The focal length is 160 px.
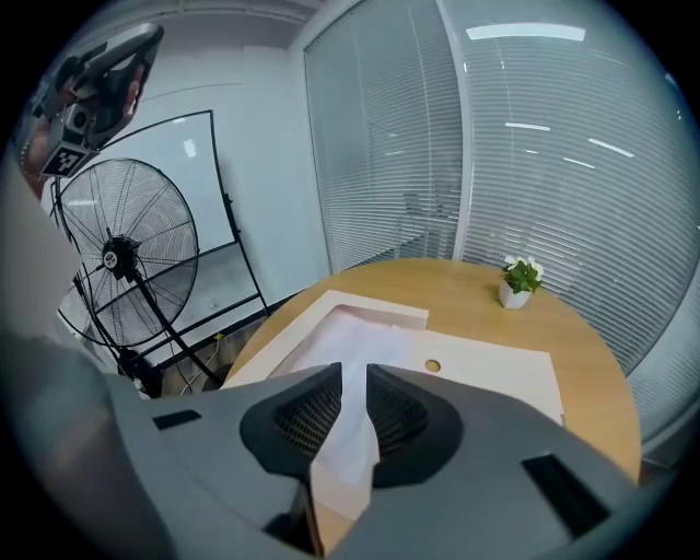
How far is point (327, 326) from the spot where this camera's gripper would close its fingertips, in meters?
0.243

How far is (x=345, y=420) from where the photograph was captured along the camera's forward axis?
192 mm

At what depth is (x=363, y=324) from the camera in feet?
1.163

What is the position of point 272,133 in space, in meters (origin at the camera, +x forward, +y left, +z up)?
(0.984, 0.625, 1.163)

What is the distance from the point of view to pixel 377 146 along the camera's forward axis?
0.716 meters

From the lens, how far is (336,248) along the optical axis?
1.328 meters

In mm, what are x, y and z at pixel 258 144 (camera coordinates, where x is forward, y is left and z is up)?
(969, 720, 1050)

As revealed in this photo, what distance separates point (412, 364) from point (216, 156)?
1.331 metres

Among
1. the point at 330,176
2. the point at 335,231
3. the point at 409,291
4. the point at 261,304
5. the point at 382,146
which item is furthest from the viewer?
the point at 261,304

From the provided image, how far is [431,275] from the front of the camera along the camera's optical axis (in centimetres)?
53.8

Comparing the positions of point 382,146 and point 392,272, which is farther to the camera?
point 382,146

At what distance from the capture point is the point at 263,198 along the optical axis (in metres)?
1.164

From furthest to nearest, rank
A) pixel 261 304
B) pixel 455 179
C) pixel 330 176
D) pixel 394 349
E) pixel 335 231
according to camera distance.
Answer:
pixel 261 304 → pixel 335 231 → pixel 330 176 → pixel 455 179 → pixel 394 349

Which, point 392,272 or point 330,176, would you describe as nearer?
point 392,272

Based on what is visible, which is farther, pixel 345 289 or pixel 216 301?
pixel 216 301

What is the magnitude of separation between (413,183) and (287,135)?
1163 mm

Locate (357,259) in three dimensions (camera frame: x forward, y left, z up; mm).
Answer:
(1193, -40, 148)

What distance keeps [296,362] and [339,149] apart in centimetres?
116.5

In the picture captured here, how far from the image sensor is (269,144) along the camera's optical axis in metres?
1.013

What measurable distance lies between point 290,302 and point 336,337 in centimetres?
21.3

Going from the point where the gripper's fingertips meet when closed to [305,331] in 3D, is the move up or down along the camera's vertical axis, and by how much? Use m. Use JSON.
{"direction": "down", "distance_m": 0.041}

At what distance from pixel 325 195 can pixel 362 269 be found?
2.822 feet

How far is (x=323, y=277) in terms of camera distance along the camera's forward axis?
5.622ft

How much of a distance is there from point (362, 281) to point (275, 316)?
11.26 inches

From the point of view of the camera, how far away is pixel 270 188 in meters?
1.168

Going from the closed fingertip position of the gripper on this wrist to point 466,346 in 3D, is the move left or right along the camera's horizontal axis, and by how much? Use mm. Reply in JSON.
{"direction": "right", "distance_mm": 236}

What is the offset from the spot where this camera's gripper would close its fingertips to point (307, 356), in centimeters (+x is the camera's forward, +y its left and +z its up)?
(18.8, 7.6, -9.2)
